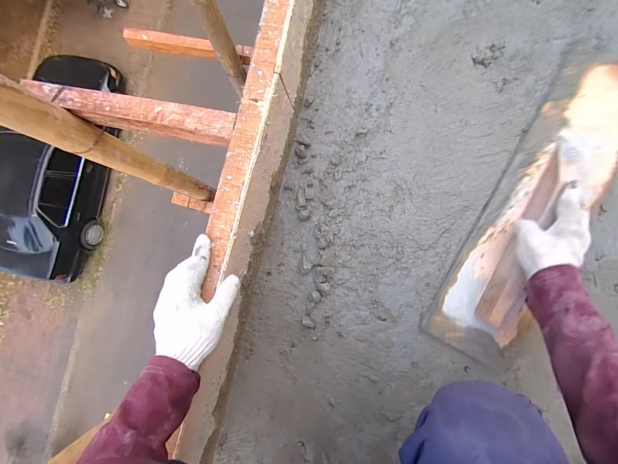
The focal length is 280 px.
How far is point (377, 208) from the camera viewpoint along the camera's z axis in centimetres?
53.8

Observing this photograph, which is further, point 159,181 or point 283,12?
point 159,181

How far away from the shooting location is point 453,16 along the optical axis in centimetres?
53.7

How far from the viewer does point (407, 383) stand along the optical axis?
1.696 ft

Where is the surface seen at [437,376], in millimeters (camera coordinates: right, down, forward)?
(231, 260, 513)

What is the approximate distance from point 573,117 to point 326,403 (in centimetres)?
67.5

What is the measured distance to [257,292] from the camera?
1.817 ft

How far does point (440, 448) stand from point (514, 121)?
536 mm

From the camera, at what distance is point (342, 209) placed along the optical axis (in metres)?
0.547

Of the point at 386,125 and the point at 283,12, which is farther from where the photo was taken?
the point at 386,125

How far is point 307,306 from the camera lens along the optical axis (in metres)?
0.543

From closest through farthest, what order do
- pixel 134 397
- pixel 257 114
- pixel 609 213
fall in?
pixel 134 397
pixel 257 114
pixel 609 213

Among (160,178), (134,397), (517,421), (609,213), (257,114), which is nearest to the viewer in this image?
(517,421)

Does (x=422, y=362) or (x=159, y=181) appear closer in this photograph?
(x=422, y=362)

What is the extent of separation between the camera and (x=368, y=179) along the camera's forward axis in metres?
0.544

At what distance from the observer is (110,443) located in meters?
0.276

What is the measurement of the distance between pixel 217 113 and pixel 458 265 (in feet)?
1.552

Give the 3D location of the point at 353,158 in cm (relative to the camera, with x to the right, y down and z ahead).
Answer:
(8.7, -14.2, 55.0)

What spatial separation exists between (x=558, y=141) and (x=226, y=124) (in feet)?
1.828

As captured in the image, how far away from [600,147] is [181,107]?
27.15 inches

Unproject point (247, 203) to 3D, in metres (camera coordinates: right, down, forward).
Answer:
(-0.090, -0.041, 0.417)

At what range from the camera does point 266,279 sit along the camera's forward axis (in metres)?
0.554

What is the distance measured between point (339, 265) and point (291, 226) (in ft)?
0.394
